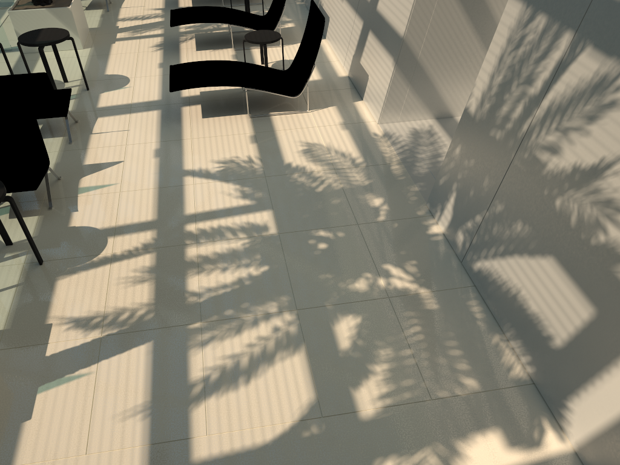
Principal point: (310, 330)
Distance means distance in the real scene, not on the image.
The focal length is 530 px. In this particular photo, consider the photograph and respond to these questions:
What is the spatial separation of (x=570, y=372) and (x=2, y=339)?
4.39 meters

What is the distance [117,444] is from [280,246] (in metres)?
2.46

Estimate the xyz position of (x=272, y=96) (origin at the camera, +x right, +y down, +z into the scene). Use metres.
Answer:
(-0.54, -3.41, 7.68)

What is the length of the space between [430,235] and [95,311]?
3239 millimetres

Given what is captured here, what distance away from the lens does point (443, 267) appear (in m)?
4.94

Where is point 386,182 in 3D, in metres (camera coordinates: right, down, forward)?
(0.87, -1.68, 5.99)

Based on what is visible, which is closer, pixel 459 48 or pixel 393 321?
pixel 393 321

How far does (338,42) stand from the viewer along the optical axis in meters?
8.68

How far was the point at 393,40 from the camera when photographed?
21.5 ft

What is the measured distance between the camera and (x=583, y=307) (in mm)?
3515

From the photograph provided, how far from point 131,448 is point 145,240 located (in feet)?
7.99

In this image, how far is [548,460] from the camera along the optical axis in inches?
139

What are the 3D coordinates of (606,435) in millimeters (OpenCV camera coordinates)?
(1862, 658, 3310)

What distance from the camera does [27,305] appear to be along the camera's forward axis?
4.65 meters

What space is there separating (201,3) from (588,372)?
1114 centimetres

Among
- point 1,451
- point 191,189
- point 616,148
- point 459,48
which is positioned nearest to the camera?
point 616,148

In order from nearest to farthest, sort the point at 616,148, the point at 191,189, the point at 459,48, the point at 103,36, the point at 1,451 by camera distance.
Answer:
the point at 616,148 < the point at 1,451 < the point at 191,189 < the point at 459,48 < the point at 103,36

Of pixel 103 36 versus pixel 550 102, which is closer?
pixel 550 102

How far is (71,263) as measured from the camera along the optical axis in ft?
16.6

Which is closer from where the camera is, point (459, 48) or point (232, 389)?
point (232, 389)

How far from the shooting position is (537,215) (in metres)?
3.96

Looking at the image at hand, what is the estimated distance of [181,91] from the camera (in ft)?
25.7

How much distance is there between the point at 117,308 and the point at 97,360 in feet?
1.96
